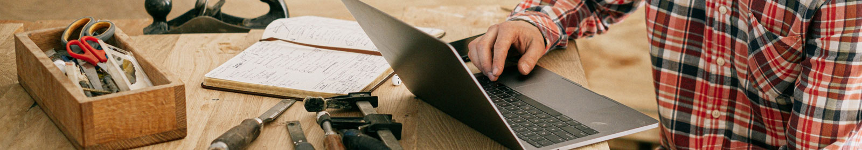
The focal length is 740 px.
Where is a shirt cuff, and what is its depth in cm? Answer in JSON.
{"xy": [543, 27], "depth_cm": 93.0}
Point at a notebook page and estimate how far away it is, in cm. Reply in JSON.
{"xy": [301, 68], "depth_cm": 85.4}
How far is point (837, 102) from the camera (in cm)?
78.7
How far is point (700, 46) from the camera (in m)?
0.960
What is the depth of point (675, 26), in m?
0.971
